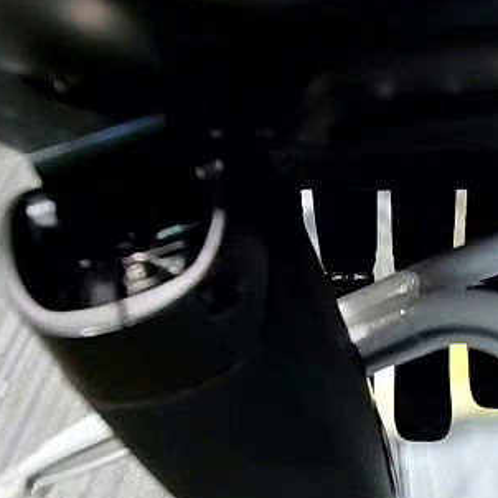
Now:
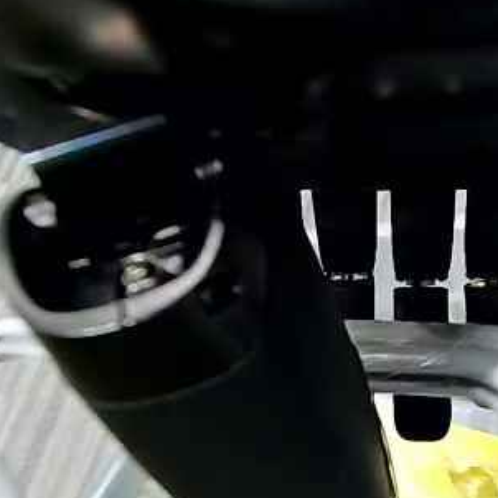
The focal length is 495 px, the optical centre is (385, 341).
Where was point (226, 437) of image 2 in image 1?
on the gripper
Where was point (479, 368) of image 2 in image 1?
moved
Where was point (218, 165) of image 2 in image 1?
on the gripper
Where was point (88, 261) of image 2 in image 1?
on the gripper
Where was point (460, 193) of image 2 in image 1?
moved
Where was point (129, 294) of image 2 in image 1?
on the gripper
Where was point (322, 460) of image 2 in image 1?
on the gripper
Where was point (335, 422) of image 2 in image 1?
on the gripper
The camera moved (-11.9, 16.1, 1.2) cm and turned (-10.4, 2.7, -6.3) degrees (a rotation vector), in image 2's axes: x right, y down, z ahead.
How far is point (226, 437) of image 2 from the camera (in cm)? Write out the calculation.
In image 1: it moves with the camera, so can't triangulate
Estimated depth ≈ 6.2 cm
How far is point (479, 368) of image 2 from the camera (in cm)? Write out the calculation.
In image 1: it moved, so can't triangulate
Estimated depth ≈ 9.8 cm
